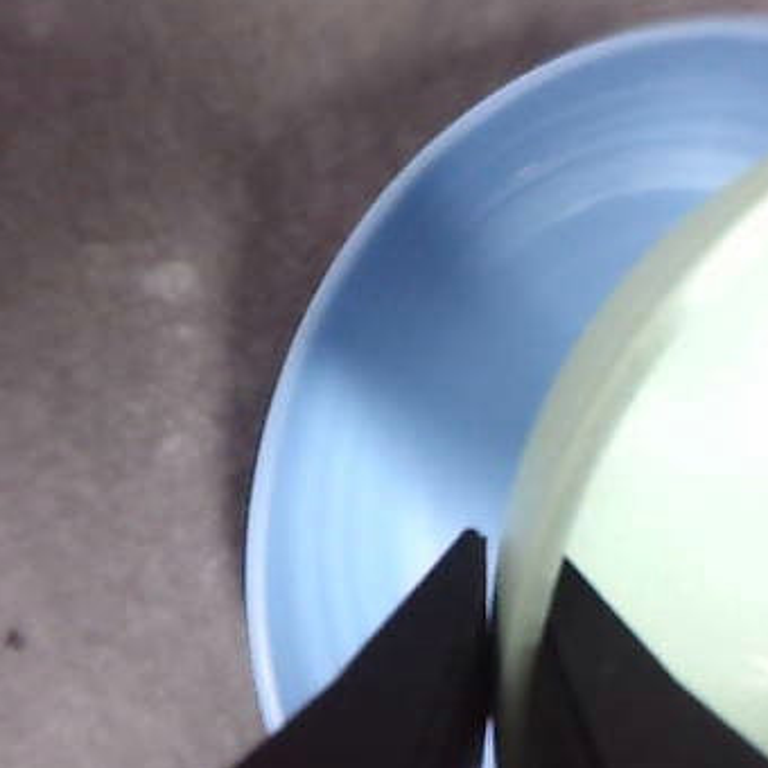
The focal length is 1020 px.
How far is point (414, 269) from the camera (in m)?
0.194
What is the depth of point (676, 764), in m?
0.074
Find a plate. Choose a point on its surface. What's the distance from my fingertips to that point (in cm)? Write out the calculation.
Where the fingertips would meet: pixel (513, 559), depth ≈ 12.3 cm
Plate: pixel (446, 317), depth ≈ 20.4 cm
Forward = object depth - fingertip depth = 20.4 - 12.3 = 8.1 cm
Right of the fingertips ≈ -1.3 cm
Down from the fingertips ≈ -2.9 cm
Total distance = sqrt(forward^2 + right^2 + down^2) = sqrt(8.1^2 + (-1.3)^2 + (-2.9)^2) = 8.7 cm
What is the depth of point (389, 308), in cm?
19.3
